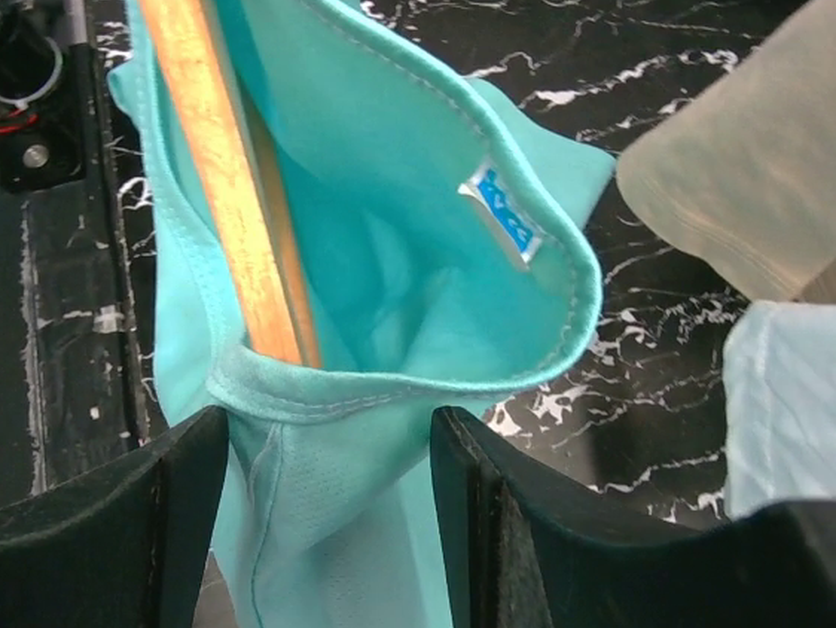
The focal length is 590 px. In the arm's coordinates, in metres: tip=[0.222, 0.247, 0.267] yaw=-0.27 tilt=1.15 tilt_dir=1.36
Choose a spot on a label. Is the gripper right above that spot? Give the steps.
Label: at (519, 238)
Spot straight below the gripper: (329, 415)
Offset right in the image ~ 0.046 m
Offset up in the image ~ 0.036 m
Image right, in the arm's axes = (cos(yaw), sin(yaw)) = (cos(-0.27), sin(-0.27)) = (0.964, -0.267)
Image up, in the arm's axes = (-sin(yaw), cos(yaw)) = (0.267, 0.964)
Move = offset right * image right + offset up * image up = 0.046 * (0.964, -0.267) + 0.036 * (0.267, 0.964) = (0.054, 0.022) m
New position = tip + move = (0.222, 0.247) + (0.054, 0.022) = (0.276, 0.269) m
Length of the move = sqrt(0.054**2 + 0.022**2) = 0.058 m
Lined up (within 0.02 m)? 0.058 >= 0.02, so no
